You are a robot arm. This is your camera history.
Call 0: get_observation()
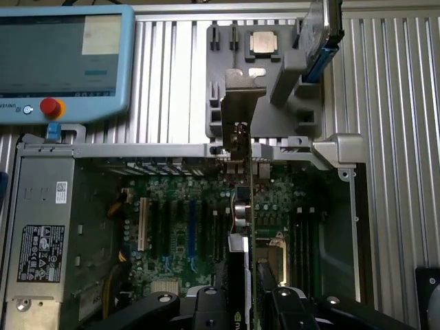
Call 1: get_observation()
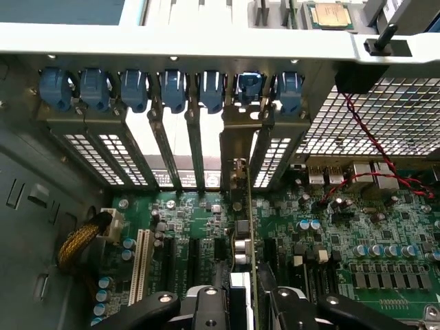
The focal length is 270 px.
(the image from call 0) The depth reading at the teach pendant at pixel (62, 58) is 19 inches.
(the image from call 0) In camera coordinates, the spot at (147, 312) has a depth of 4 inches.
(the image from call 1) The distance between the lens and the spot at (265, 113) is 6 inches.
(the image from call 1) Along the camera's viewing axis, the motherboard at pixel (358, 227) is 9 inches out.
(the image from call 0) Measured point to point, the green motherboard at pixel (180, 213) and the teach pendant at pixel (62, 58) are 14 inches apart.
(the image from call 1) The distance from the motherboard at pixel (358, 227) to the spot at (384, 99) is 5 inches.
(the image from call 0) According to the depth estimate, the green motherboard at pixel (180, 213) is 18 inches from the camera.
